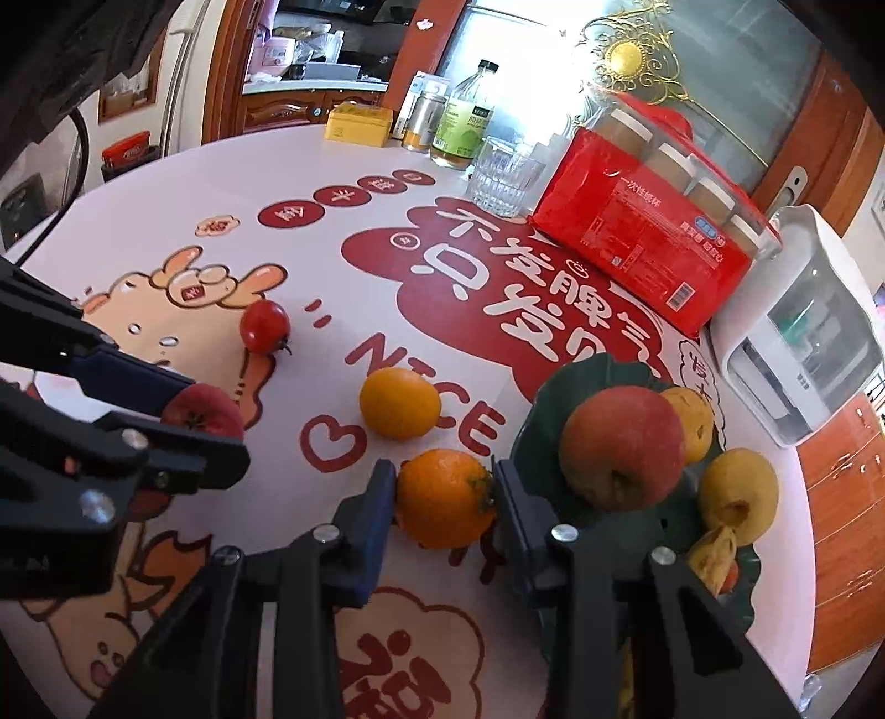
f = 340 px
Which would be the incorrect pick if the instruction was 'take the one on the right in this view', the tomato at 264,326 or the bottle at 463,124? Format: JSON
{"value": "the tomato"}
Would it be wrong to say the tomato at 264,326 is in the right half of the picture? Format: JSON
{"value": "yes"}
Comparing closeness to the camera, which of these claims is a mistake: the bottle at 463,124 is nearer or the yellow-orange citrus is nearer? Format: JSON
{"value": "the bottle is nearer"}
If the camera fired its flash, would the bottle at 463,124 catch more of that light than the tomato at 264,326? Format: JSON
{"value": "no"}
